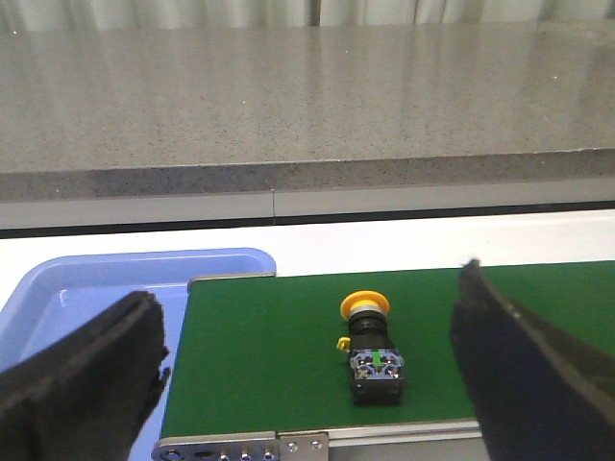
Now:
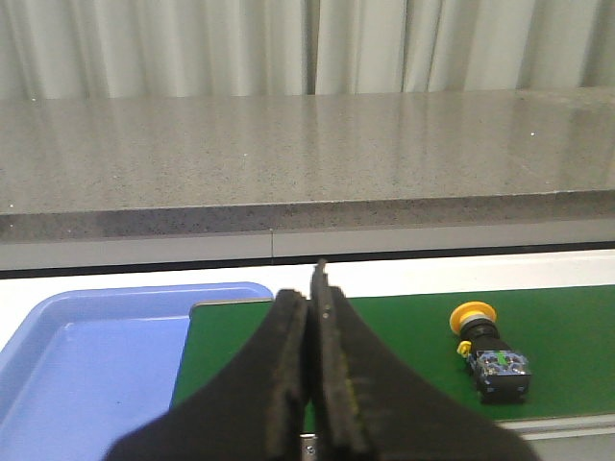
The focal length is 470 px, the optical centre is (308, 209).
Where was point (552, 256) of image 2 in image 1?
[569, 217]
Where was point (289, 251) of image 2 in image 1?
[292, 210]
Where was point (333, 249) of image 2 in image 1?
[339, 208]
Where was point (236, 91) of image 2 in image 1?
[233, 22]
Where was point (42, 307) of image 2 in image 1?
[34, 275]
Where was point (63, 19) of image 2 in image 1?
out of view
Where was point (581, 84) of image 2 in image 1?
[609, 15]
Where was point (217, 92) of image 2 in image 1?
[213, 23]
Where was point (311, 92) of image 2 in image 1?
[315, 23]
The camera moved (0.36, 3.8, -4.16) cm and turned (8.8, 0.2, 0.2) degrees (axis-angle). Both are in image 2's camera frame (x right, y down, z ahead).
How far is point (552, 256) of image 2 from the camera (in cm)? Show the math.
Same point in image 1: (569, 217)
Lens distortion: small
With the camera's turn undone = (569, 217) rotated by (-8.8, -0.2, -0.2) degrees = (571, 289)
Disparity in y = 289 - 256 = 33 px
Pixels from centre = 289 - 209 = 80 px
Depth = (focal length · move down - pixels from centre · move ahead) / disparity = (470 · 3.8 - 80 · (-4.16)) / 33 = (1786 - (-332.8)) / 33 = 2118.8 / 33 = 64.2 cm
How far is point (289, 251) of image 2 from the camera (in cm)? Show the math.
Same point in image 1: (292, 210)
Lens distortion: small
With the camera's turn undone = (292, 210) rotated by (-8.8, -0.2, -0.2) degrees = (290, 283)
Disparity in y = 283 - 251 = 32 px
Pixels from centre = 283 - 209 = 74 px
Depth = (focal length · move down - pixels from centre · move ahead) / disparity = (470 · 3.8 - 74 · (-4.16)) / 32 = (1786 - (-307.84)) / 32 = 2093.84 / 32 = 65.4 cm
